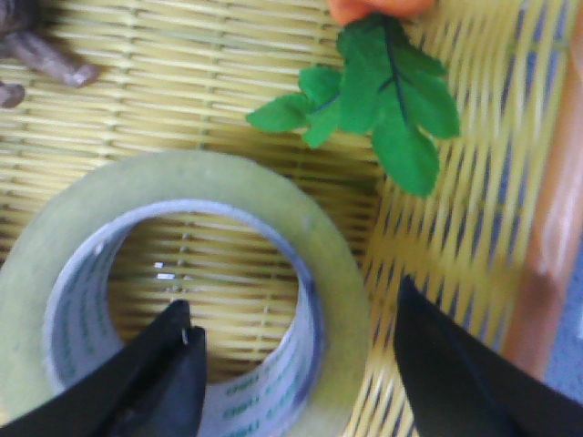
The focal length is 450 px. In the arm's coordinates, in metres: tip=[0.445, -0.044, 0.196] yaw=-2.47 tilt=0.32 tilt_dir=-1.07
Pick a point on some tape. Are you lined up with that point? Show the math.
Tape: pixel (57, 332)
Going straight down, the gripper lands at: (288, 276)
Offset right in the picture ≈ -0.071 m
Offset up in the picture ≈ -0.005 m
Picture right, in the arm's axes = (cos(yaw), sin(yaw)) = (cos(-2.47), sin(-2.47)) = (-0.783, -0.622)
Picture up, in the arm's axes = (-sin(yaw), cos(yaw)) = (0.622, -0.783)
Move = offset right × picture right + offset up × picture up = -0.071 × (-0.783, -0.622) + (-0.005) × (0.622, -0.783) = (0.052, 0.048) m
New position = tip + move = (0.445, -0.044) + (0.052, 0.048) = (0.497, 0.004) m
Length of the move = √(0.052² + 0.048²) = 0.071 m
Lined up (within 0.02 m)? 0.071 ≥ 0.02, so no
